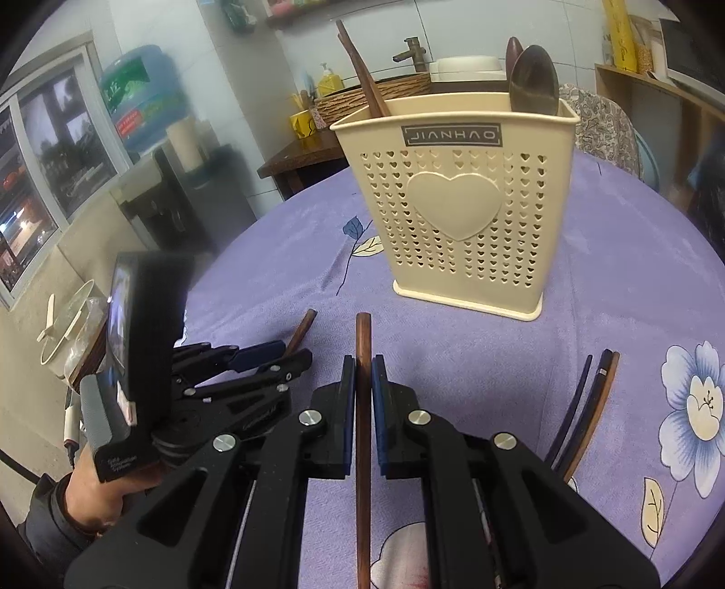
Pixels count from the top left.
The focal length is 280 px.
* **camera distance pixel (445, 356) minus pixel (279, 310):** -0.085 m
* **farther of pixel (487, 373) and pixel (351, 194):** Pixel (351, 194)
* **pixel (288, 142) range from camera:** 0.952 m
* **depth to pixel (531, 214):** 0.128 m
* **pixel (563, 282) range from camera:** 0.199 m
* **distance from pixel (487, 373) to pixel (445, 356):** 0.034 m
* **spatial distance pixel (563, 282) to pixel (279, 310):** 0.275 m
